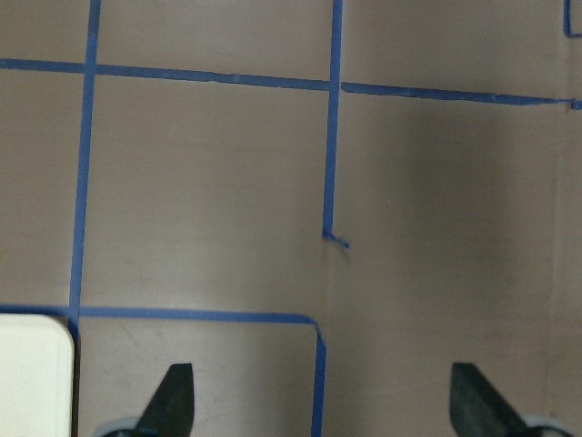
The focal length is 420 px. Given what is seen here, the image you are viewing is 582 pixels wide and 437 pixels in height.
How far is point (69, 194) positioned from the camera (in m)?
0.408

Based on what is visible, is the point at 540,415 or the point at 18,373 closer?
the point at 18,373

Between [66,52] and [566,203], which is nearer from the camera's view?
[66,52]

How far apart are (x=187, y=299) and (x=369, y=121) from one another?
25.4 cm

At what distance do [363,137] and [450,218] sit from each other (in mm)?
122

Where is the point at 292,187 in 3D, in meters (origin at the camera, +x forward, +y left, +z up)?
(0.422, 0.001, 0.033)

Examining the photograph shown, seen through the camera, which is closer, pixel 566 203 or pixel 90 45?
pixel 90 45

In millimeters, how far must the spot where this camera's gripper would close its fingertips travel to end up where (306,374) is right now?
276

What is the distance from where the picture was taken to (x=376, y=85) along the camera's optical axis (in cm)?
43.1

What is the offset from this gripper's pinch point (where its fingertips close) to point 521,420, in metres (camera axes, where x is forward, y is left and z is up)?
(-0.048, -0.049, 0.004)

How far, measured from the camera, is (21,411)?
399mm

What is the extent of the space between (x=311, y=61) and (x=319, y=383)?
32.3cm

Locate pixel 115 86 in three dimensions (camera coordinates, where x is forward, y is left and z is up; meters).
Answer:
(0.413, 0.175, 0.132)

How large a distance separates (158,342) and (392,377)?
9.22 inches

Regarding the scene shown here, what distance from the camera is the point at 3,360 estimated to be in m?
0.398

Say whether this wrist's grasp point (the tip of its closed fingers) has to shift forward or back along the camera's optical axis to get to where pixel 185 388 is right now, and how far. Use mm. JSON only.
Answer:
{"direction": "back", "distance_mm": 27}

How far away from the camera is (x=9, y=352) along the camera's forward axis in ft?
1.308

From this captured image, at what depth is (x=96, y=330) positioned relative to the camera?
1.333 ft

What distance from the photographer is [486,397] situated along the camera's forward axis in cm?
12.2

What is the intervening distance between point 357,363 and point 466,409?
301mm

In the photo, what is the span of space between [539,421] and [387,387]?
0.541 ft

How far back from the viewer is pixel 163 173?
1.359ft

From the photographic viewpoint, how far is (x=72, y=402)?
15.85 inches

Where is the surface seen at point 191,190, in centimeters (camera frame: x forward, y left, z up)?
(41.6, 10.0, 2.9)

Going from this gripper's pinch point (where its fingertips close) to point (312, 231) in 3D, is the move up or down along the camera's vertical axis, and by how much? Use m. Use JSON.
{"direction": "up", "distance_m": 0.046}
